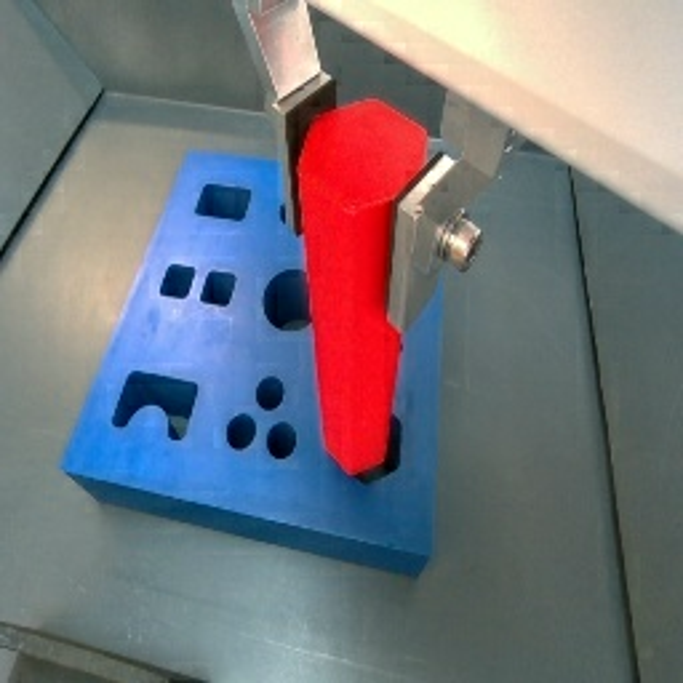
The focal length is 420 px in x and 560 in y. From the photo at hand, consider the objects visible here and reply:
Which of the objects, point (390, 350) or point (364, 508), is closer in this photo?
point (390, 350)

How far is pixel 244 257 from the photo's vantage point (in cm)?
32.1

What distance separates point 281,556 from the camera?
27.8cm

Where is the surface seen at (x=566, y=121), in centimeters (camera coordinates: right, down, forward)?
(4.0, -2.9, 7.2)

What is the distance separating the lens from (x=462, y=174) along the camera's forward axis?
0.107 m

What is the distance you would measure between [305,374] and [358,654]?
135 millimetres

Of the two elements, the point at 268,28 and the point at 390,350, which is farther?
the point at 390,350

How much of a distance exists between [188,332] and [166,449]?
66 mm

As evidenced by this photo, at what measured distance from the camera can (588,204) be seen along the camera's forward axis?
39.5cm

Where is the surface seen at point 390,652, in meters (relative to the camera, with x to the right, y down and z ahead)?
(0.035, 0.144, 0.255)

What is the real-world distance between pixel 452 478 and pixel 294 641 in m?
0.134

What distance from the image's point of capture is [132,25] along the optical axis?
1.451ft

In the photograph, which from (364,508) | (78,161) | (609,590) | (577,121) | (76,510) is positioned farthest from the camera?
(78,161)

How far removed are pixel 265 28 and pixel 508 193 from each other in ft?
1.184

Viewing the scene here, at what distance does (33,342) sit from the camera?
0.351 meters

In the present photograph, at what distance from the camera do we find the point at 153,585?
0.890ft

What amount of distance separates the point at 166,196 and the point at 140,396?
19.3 cm

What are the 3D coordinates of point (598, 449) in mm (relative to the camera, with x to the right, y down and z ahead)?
(197, 60, 307)

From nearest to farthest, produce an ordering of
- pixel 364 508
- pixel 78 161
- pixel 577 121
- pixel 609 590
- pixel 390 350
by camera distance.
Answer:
pixel 577 121 → pixel 390 350 → pixel 364 508 → pixel 609 590 → pixel 78 161

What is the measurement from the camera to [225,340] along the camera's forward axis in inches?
11.41

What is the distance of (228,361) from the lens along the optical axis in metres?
0.283

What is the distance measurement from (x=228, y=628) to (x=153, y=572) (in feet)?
0.193

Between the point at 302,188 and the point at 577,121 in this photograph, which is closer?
the point at 577,121
